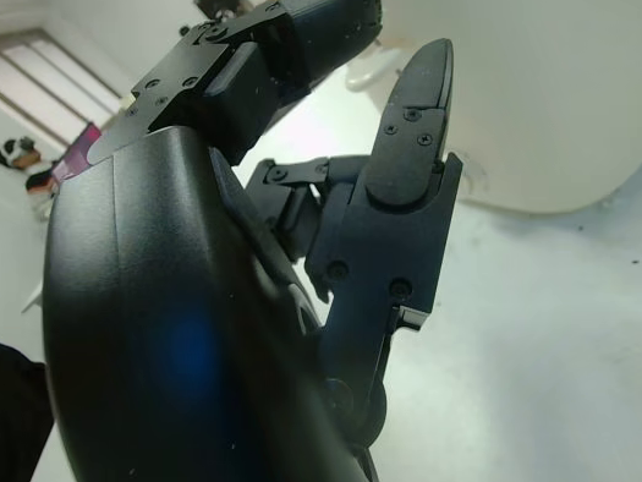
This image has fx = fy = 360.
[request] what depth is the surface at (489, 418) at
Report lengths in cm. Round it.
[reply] 15cm
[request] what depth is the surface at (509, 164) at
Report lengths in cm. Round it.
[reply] 16cm
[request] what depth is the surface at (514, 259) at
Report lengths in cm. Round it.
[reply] 18cm
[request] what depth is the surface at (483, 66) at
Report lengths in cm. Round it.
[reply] 14cm
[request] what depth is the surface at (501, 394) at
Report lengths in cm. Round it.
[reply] 15cm
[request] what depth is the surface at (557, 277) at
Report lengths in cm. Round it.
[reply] 16cm
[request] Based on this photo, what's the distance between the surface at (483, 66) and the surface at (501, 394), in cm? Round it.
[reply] 13cm
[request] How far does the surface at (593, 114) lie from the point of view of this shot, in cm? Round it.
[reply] 14cm
